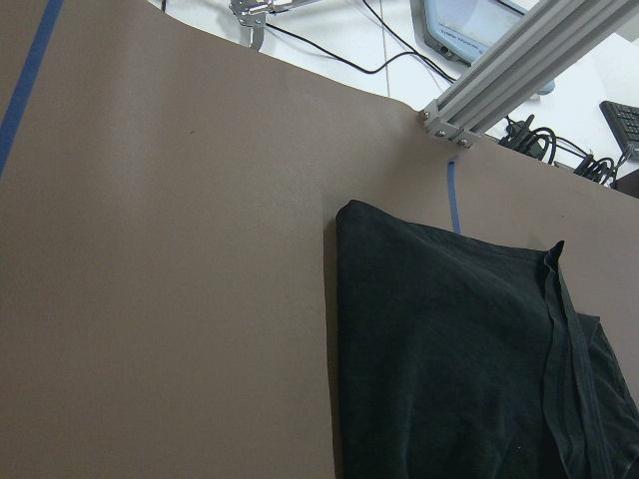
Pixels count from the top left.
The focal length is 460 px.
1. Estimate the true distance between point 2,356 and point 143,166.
15.8 centimeters
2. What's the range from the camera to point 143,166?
35.0 centimeters
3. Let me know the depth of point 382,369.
37.0 centimeters
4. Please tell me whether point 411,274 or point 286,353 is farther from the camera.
point 411,274
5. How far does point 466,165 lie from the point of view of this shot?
53.5 centimeters
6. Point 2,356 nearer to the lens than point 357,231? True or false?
true
